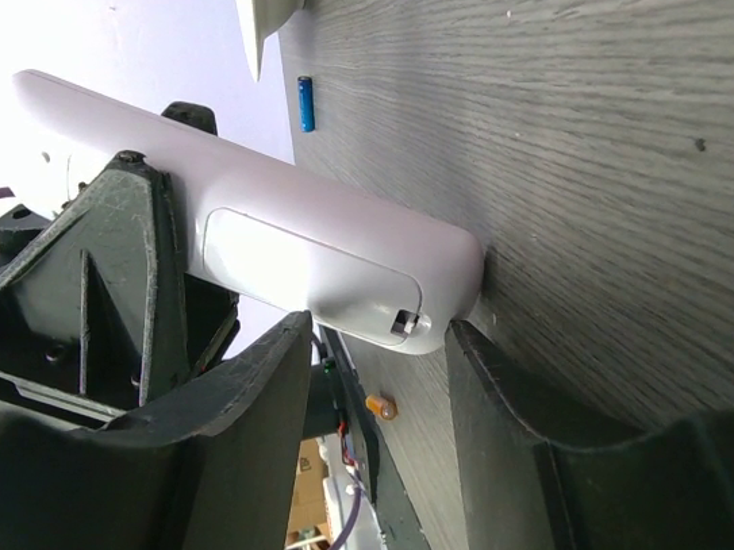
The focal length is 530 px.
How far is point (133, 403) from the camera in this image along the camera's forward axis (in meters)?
0.162

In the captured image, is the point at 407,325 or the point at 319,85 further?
the point at 319,85

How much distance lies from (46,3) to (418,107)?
55.8cm

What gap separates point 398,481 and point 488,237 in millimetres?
231

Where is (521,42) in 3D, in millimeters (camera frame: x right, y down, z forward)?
(32, -49, 108)

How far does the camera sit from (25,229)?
19.7 centimetres

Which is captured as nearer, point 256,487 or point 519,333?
point 256,487

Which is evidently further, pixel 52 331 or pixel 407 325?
pixel 52 331

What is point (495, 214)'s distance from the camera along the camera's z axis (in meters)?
0.134

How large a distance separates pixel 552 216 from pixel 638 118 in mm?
31

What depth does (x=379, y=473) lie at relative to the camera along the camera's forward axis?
15.02 inches

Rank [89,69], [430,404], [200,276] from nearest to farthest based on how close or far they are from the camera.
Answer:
1. [200,276]
2. [430,404]
3. [89,69]

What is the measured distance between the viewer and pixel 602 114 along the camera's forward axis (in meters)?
0.088

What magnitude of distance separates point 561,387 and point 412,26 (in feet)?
0.395

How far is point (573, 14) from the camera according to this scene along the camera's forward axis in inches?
3.55

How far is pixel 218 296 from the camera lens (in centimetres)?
19.6

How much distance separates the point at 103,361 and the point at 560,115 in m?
0.146

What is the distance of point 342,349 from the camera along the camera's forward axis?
47.4cm

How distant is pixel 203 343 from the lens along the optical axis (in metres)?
0.188

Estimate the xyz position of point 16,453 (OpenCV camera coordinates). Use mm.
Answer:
(-24, 12, 37)

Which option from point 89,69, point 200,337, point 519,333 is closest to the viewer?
point 519,333

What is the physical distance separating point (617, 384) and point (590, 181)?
0.124 ft

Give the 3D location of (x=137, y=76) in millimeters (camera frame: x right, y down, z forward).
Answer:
(-258, -223, 595)
